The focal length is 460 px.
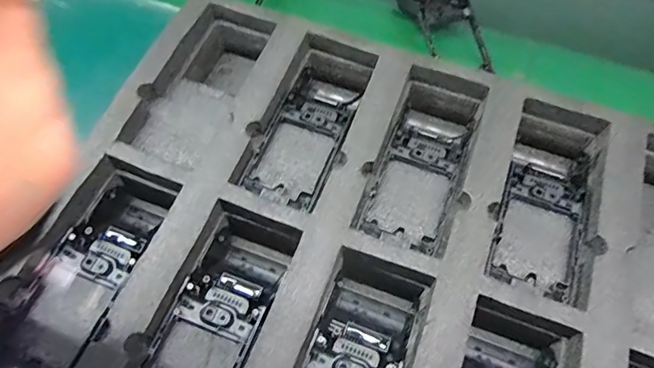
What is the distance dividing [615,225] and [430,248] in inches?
6.32

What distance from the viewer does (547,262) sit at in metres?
0.39

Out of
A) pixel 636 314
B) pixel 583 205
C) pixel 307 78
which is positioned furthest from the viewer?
pixel 307 78

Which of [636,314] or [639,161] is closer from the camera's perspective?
[636,314]

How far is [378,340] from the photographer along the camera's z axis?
1.239 ft

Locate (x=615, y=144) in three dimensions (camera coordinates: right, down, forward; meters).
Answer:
(0.269, -0.037, 0.420)

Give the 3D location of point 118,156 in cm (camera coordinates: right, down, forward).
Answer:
(-18.9, -2.5, 42.1)

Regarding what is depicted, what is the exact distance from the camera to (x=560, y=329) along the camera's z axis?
36.1 cm

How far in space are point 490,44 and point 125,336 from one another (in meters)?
0.51

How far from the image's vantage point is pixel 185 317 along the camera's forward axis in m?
0.37

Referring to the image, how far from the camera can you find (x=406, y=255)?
37.5cm

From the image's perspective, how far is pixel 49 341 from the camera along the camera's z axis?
1.221 feet

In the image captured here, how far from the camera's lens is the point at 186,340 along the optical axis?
1.213ft

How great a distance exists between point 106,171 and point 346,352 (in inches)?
10.62

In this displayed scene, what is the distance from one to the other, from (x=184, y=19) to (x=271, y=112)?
144 millimetres

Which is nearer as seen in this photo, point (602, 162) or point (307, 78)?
point (602, 162)

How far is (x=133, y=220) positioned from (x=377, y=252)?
0.827ft

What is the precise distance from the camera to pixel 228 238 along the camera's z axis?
1.483ft

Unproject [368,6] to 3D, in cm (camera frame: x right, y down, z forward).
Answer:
(6.0, -25.6, 66.1)

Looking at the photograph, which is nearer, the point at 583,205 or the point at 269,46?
the point at 583,205

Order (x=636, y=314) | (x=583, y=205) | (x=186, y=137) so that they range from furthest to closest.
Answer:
(x=186, y=137) → (x=583, y=205) → (x=636, y=314)

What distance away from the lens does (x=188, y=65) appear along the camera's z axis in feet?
1.64

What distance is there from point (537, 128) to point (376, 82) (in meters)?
0.17
